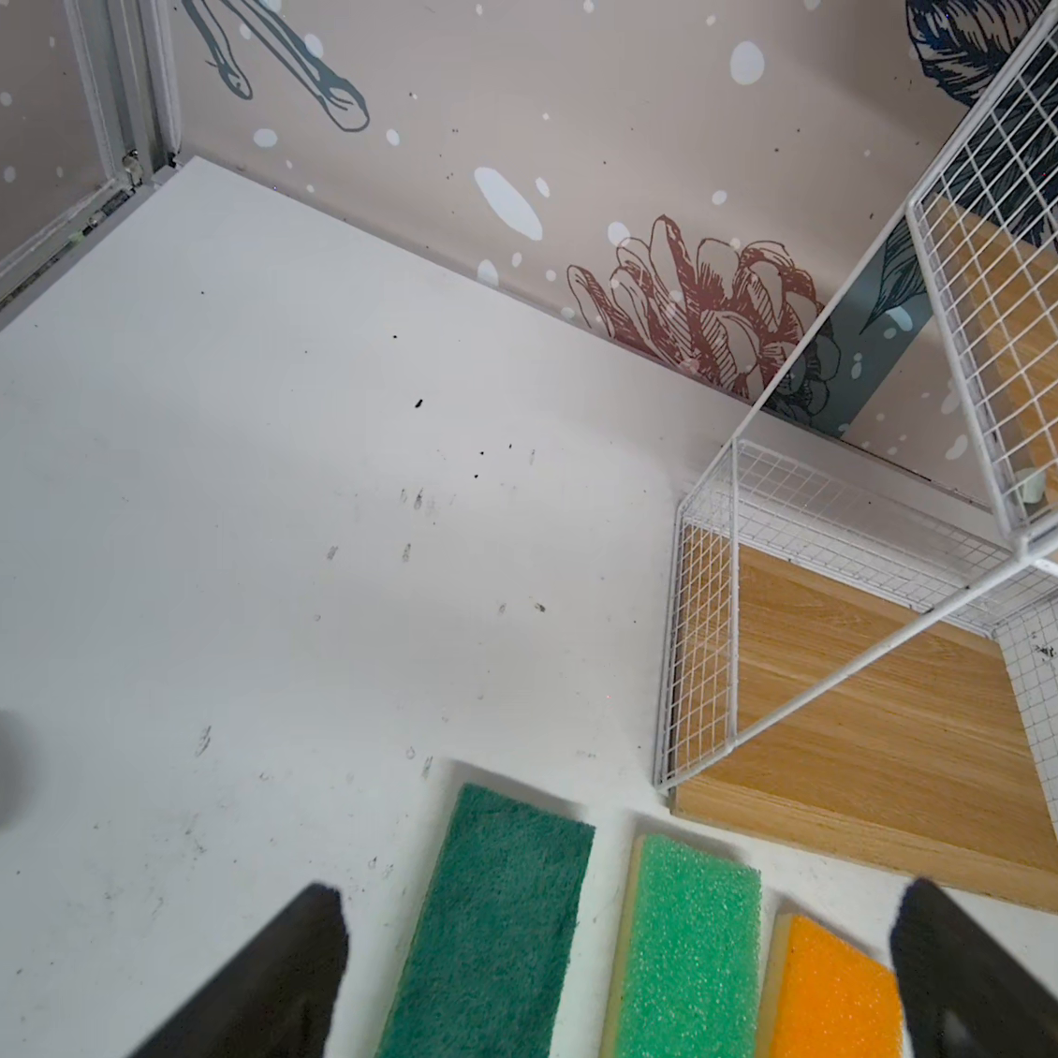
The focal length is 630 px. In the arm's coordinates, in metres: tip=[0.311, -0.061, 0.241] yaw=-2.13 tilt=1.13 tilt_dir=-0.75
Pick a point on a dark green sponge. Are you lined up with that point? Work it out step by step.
Dark green sponge: pixel (465, 1035)
Where the gripper would land if it went straight down: (408, 995)
Error right in the picture ≈ 0.025 m
Error up in the picture ≈ -0.013 m
Picture right, in the arm's axes = (cos(yaw), sin(yaw)) = (cos(-2.13), sin(-2.13)) = (-0.531, -0.848)
Picture up, in the arm's axes = (-sin(yaw), cos(yaw)) = (0.848, -0.531)
Move = error right · picture right + error up · picture up = 0.025 · (-0.531, -0.848) + (-0.013) · (0.848, -0.531) = (-0.024, -0.014) m
New position = tip + move = (0.311, -0.061) + (-0.024, -0.014) = (0.287, -0.075) m
Distance to move = √((-0.024)² + (-0.014)²) = 0.028 m
Lined up (within 0.02 m)? 0.028 ≥ 0.02, so no
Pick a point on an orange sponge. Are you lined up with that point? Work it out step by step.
Orange sponge: pixel (828, 1027)
Where the gripper would land if it went straight down: (408, 995)
Error right in the picture ≈ 0.204 m
Error up in the picture ≈ -0.011 m
Picture right, in the arm's axes = (cos(yaw), sin(yaw)) = (cos(-2.13), sin(-2.13)) = (-0.531, -0.848)
Picture up, in the arm's axes = (-sin(yaw), cos(yaw)) = (0.848, -0.531)
Move = error right · picture right + error up · picture up = 0.204 · (-0.531, -0.848) + (-0.011) · (0.848, -0.531) = (-0.118, -0.167) m
New position = tip + move = (0.311, -0.061) + (-0.118, -0.167) = (0.193, -0.228) m
Distance to move = √((-0.118)² + (-0.167)²) = 0.204 m
Lined up (within 0.02 m)? 0.204 ≥ 0.02, so no
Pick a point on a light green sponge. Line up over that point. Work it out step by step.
Light green sponge: pixel (678, 1047)
Where the gripper would land if it went straight down: (408, 995)
Error right in the picture ≈ 0.120 m
Error up in the picture ≈ -0.017 m
Picture right, in the arm's axes = (cos(yaw), sin(yaw)) = (cos(-2.13), sin(-2.13)) = (-0.531, -0.848)
Picture up, in the arm's axes = (-sin(yaw), cos(yaw)) = (0.848, -0.531)
Move = error right · picture right + error up · picture up = 0.120 · (-0.531, -0.848) + (-0.017) · (0.848, -0.531) = (-0.078, -0.093) m
New position = tip + move = (0.311, -0.061) + (-0.078, -0.093) = (0.233, -0.154) m
Distance to move = √((-0.078)² + (-0.093)²) = 0.121 m
Lined up to begin with (within 0.02 m)? 0.121 ≥ 0.02, so no
